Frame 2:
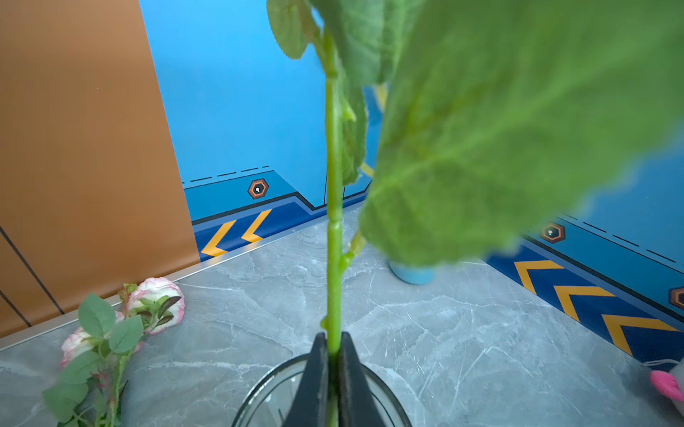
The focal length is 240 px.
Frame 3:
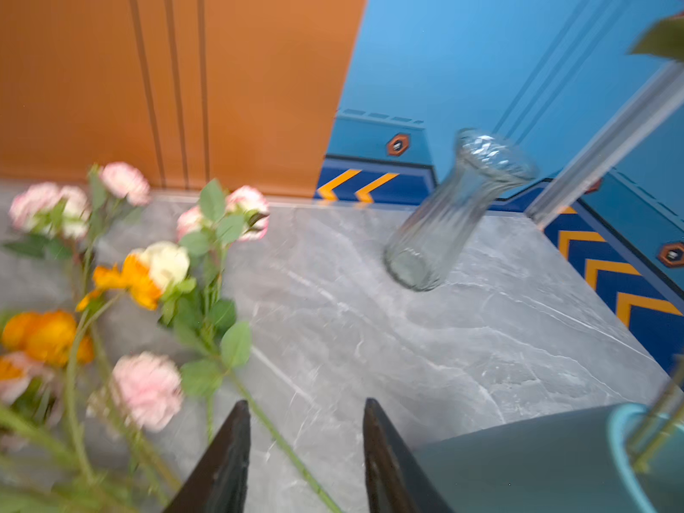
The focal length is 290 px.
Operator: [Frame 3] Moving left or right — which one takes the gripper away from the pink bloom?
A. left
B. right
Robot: B. right
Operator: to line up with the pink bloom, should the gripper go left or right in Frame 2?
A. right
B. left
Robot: B. left
